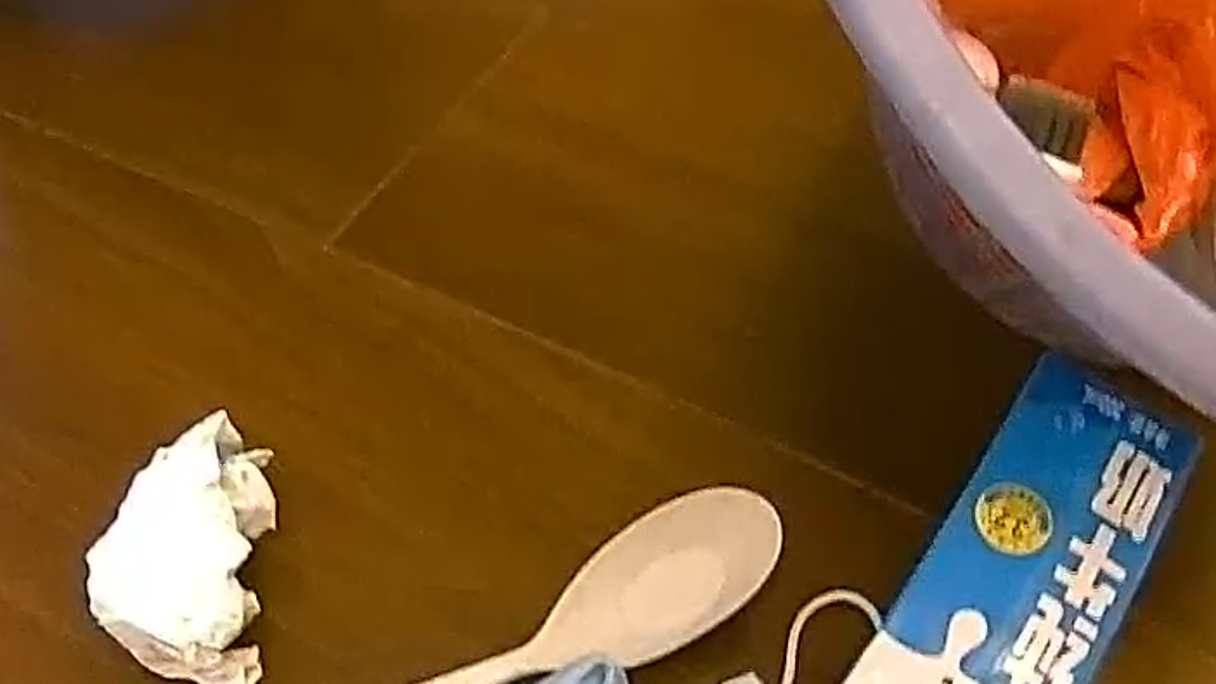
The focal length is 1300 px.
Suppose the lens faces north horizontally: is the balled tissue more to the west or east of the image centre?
west
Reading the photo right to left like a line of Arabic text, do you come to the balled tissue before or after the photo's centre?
after
